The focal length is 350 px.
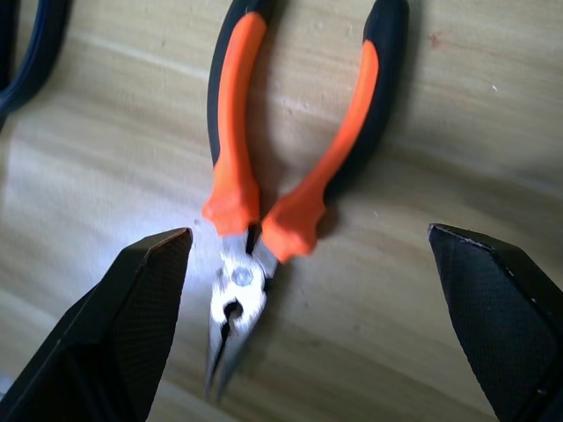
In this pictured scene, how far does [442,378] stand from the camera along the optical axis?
0.13 metres

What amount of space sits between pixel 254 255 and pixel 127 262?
0.07 metres

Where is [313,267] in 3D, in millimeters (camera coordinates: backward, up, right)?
(-136, -23, 14)

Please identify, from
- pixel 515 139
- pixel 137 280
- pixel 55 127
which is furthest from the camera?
pixel 55 127

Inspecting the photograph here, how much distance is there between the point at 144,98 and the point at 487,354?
0.484ft

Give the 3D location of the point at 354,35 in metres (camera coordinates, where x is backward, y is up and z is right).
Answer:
(-0.120, 0.061, 0.027)

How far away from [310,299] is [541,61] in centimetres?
11.1

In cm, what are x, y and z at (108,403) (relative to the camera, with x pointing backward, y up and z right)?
(-6.1, -3.5, -3.0)

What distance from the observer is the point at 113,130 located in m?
0.15

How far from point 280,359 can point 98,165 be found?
4.69 inches

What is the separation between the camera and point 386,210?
0.408ft

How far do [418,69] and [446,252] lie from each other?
63 mm

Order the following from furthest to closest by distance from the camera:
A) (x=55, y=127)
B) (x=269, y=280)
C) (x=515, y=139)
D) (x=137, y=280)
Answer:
(x=55, y=127)
(x=269, y=280)
(x=515, y=139)
(x=137, y=280)

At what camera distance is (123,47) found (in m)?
0.14

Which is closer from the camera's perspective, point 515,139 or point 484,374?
point 484,374

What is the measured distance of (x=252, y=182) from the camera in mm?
132

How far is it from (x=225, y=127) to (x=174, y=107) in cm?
3.0

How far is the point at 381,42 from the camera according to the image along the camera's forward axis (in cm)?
11.3

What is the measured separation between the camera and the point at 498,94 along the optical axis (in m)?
0.11

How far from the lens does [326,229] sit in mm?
132

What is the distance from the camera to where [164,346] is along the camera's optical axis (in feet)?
0.27

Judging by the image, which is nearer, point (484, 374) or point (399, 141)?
point (484, 374)
